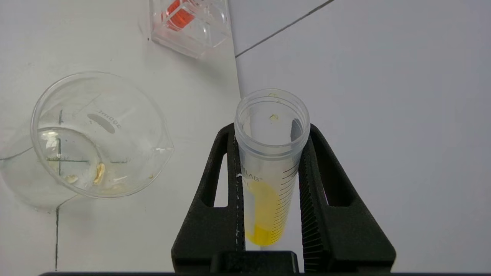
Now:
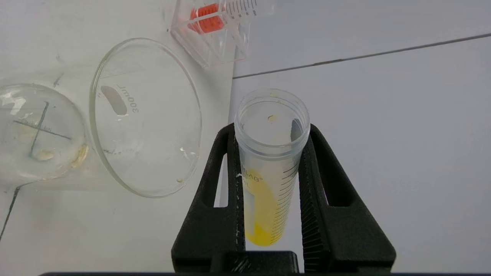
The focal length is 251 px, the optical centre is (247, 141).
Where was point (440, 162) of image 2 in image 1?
[469, 77]
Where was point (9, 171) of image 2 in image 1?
[48, 197]
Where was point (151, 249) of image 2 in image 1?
hidden
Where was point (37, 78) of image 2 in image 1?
[46, 123]
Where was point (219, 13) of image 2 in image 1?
[181, 5]
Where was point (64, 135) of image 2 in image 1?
[81, 160]
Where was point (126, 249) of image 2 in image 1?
[164, 235]
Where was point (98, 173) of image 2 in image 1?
[120, 181]
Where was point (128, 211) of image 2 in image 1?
[157, 205]
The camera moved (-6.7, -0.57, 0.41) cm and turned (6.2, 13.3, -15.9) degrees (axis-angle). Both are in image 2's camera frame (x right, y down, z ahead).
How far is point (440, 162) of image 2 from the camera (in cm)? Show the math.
In image 1: (469, 77)
Lens distortion: small
With the camera's turn undone = (469, 77) rotated by (-6.2, -13.3, 15.9) degrees = (384, 158)
Parallax in x = 384 - 440 = -56 px
Pixels from centre = 384 - 247 = 137 px
Depth = (focal length * move right - pixels from centre * move ahead) / parallax = (251 * (-6.7) - 137 * 0.41) / (-56) = (-1681.7 - 56.17) / (-56) = -1737.87 / (-56) = 31.0 cm
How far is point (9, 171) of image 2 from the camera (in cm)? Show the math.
In image 1: (48, 197)
Lens distortion: small
With the camera's turn undone = (48, 197) rotated by (-6.2, -13.3, 15.9) degrees = (-93, 161)
Parallax in x = -93 - 9 = -102 px
Pixels from centre = -93 - 247 = -340 px
Depth = (focal length * move right - pixels from centre * move ahead) / parallax = (251 * (-6.7) - (-340) * 0.41) / (-102) = (-1681.7 - (-139.4)) / (-102) = -1542.3 / (-102) = 15.1 cm
